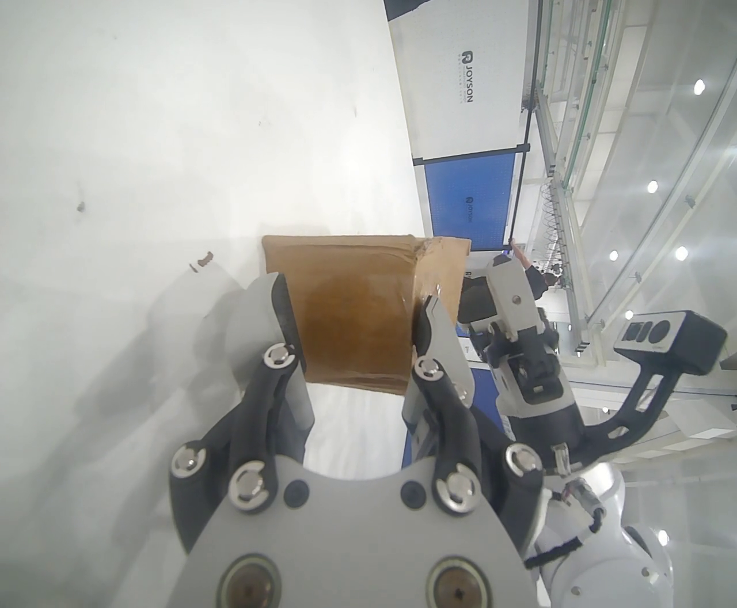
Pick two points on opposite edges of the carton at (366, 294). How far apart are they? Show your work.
Real span: about 7.1 cm
Endpoints: (366, 235), (366, 390)
Span in pixels = 390 - 235 = 155 px
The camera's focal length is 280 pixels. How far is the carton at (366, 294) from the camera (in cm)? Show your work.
Distance from the camera = focal length * real span / span in pixels = 280 * 7.1 / 155 = 12.8 cm
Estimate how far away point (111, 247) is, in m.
0.08
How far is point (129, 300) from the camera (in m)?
0.09
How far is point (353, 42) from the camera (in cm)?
22.4
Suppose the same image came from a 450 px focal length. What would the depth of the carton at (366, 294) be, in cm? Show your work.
Distance from the camera = focal length * real span / span in pixels = 450 * 7.1 / 155 = 20.6 cm
